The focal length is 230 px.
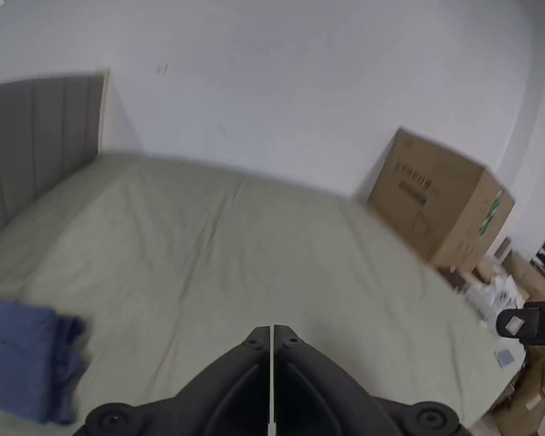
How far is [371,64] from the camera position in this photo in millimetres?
930

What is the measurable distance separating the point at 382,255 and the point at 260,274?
0.515 meters

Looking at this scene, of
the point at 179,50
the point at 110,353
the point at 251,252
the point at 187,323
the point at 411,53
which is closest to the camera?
the point at 110,353

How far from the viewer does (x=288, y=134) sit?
1.073 meters

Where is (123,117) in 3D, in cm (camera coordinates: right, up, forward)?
(-68.7, 48.1, 86.4)

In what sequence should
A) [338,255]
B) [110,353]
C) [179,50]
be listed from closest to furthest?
1. [110,353]
2. [338,255]
3. [179,50]

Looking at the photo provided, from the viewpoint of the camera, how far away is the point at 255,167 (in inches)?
44.60

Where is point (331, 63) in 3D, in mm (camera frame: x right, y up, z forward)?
(280, 737, 914)

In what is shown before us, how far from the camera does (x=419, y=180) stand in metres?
0.988

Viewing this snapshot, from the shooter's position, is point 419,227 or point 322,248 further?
point 419,227

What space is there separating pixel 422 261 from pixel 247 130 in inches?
39.36

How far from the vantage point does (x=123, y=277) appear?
34.9 cm

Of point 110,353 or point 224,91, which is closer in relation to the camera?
point 110,353

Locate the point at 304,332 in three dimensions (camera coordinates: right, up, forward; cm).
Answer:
(5.9, -20.9, 38.4)

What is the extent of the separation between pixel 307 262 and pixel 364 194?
930mm

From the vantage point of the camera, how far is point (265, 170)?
3.780 feet

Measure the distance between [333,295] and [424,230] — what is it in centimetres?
70.4

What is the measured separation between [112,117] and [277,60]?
802 mm

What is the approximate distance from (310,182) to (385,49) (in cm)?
84.8

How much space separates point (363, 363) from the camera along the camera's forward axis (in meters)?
0.350

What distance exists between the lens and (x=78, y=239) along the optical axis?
37.1cm

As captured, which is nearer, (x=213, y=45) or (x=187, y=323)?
(x=187, y=323)

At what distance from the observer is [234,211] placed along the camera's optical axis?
0.689 metres
